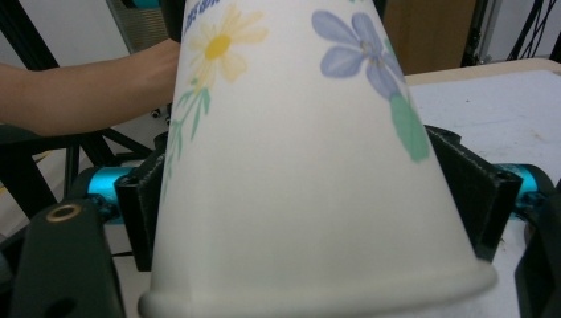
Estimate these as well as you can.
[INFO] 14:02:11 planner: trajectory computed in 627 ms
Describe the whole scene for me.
A pale, cup-like object decorated with yellow and purple flowers fills the middle of the view, with its wider rim at the bottom. Black gripper parts with bright blue fittings are on both sides of it. Behind it are a person's bare arm, a white surface and some dark frames.
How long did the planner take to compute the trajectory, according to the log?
627 ms
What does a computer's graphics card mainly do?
It works out the images that are shown on the screen.
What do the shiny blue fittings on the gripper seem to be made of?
Coloured metal
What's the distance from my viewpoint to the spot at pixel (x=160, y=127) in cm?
205.9cm.
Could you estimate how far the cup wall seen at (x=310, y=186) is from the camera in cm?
5.4cm.
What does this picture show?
It shows a close view of a pale, flower-patterned, cup-like object between the black jaws of a gripper.
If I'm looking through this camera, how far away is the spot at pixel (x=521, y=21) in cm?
167.2cm.
